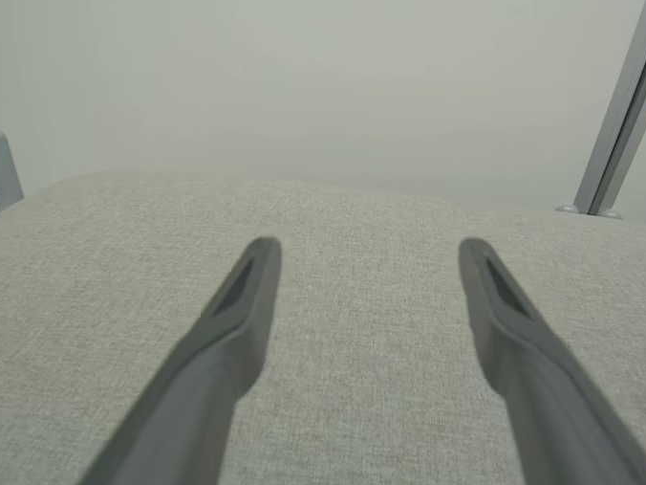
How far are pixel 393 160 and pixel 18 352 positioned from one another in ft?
1.883

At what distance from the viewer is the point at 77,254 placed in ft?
1.126

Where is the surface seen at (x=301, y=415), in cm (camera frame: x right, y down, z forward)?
(-0.9, 8.1, 22.7)

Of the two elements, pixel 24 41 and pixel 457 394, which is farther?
pixel 24 41

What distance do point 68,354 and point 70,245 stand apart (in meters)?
0.119

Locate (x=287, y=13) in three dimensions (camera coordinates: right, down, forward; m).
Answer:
(-0.050, -0.324, 0.653)

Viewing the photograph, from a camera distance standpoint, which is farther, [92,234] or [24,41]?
[24,41]

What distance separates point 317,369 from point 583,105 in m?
0.597

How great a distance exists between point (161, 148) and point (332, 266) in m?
0.586

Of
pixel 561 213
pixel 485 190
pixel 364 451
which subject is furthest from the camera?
pixel 485 190

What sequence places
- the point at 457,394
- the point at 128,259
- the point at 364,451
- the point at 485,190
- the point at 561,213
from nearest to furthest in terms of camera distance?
the point at 364,451
the point at 457,394
the point at 128,259
the point at 561,213
the point at 485,190

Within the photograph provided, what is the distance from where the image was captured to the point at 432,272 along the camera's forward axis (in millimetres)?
323

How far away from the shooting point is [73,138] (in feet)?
2.781

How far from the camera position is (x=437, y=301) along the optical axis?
0.295 m

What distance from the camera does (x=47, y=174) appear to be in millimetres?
899

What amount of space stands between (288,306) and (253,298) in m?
0.207

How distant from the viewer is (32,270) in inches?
12.99

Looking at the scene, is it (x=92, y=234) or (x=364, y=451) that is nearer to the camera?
(x=364, y=451)

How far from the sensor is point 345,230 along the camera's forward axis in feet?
1.224

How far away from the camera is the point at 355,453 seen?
8.27 inches

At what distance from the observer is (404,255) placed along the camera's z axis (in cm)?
34.1

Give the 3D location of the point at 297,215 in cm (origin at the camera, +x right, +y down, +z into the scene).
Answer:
(-2.0, -2.3, 39.2)

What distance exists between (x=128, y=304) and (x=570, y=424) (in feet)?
0.906
